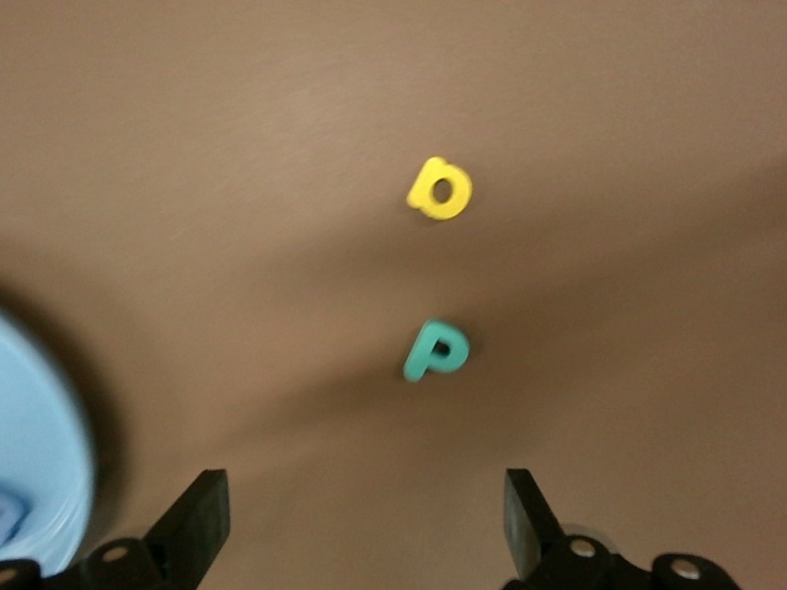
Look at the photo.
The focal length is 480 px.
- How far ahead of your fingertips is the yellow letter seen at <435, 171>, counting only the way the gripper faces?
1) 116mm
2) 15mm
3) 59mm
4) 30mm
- 3) 59mm
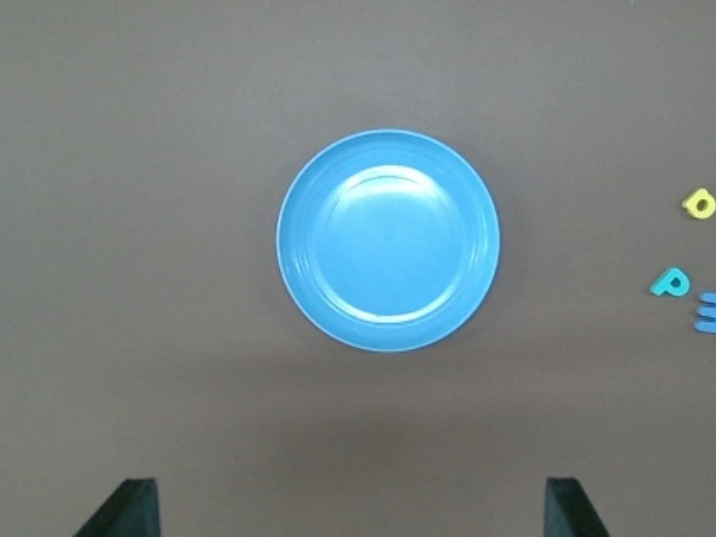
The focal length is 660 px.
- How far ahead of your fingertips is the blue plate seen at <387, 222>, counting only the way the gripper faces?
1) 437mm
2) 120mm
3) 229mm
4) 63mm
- 1) 437mm
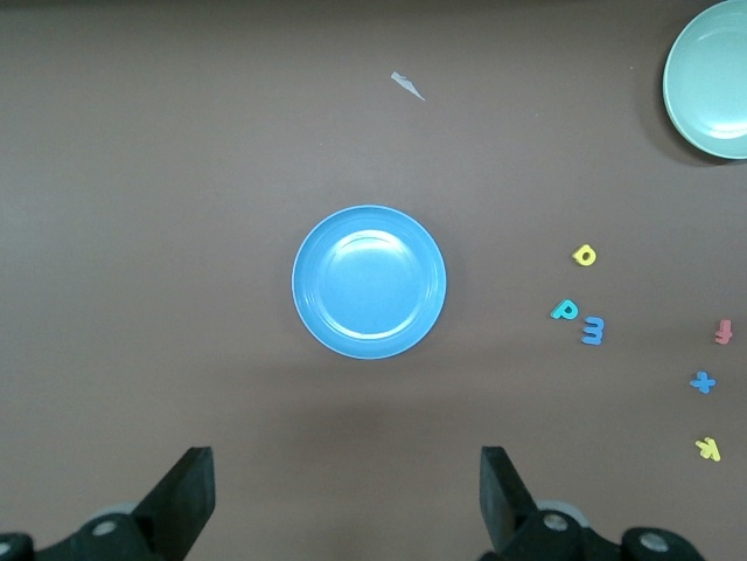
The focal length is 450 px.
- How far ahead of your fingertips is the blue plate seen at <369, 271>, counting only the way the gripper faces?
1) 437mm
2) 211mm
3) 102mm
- 1) 437mm
